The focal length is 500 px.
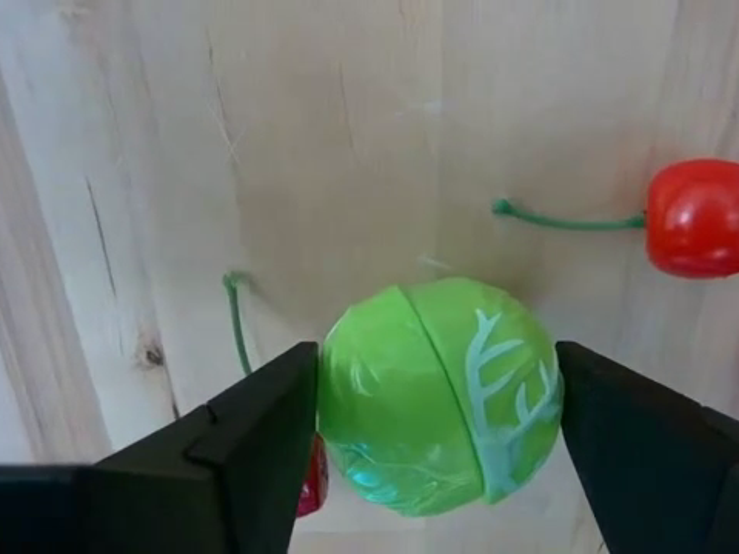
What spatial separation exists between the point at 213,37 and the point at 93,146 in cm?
3.4

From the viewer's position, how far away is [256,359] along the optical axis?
125 millimetres

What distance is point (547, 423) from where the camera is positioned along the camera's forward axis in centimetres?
9.1

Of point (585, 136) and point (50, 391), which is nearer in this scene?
point (585, 136)

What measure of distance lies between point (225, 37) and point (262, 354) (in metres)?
0.071

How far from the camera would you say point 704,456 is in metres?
0.059

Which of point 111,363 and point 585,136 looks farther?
point 111,363

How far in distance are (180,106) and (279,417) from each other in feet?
0.215

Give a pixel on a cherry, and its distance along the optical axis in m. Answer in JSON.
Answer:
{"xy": [718, 216], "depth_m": 0.089}

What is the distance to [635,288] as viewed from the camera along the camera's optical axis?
0.114 m

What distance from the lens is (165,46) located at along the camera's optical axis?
9.8 cm

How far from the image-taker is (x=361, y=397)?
0.299ft

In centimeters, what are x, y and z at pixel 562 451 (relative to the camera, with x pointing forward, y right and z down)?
(13.5, 5.4, 4.9)

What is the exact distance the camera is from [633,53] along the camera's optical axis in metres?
0.095

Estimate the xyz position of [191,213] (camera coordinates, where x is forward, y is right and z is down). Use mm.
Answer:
(111, -38, -14)

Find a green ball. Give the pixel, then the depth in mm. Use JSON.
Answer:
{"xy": [441, 391], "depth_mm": 88}

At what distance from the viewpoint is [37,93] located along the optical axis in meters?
0.102

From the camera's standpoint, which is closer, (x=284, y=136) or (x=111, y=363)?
(x=284, y=136)
